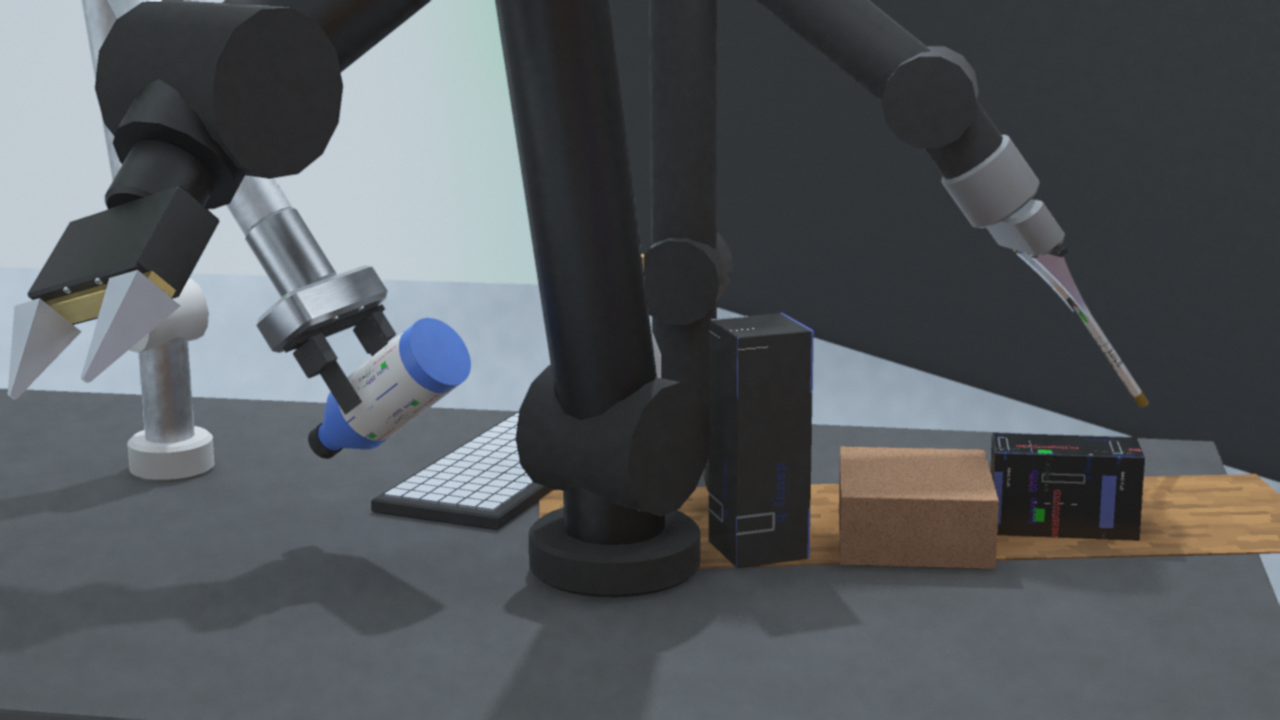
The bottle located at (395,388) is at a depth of 1.54 metres.
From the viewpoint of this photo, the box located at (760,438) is 1.55 metres away.
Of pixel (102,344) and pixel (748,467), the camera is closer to pixel (102,344).
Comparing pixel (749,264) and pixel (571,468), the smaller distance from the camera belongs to pixel (571,468).
